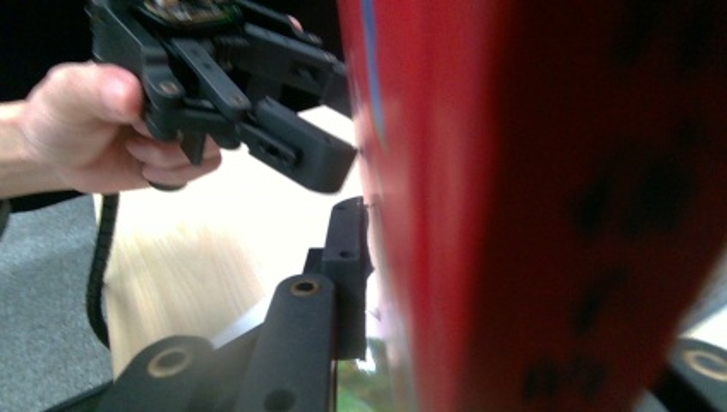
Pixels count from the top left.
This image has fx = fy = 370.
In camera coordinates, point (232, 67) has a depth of 19.1 centimetres.
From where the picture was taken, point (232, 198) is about 39.3 centimetres away.
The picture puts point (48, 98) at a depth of 16.9 centimetres.
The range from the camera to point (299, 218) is 36.2 centimetres.
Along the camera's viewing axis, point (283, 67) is 19.1 centimetres out.
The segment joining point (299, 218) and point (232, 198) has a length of 8.4 centimetres.
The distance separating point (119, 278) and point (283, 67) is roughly 24.4 centimetres.
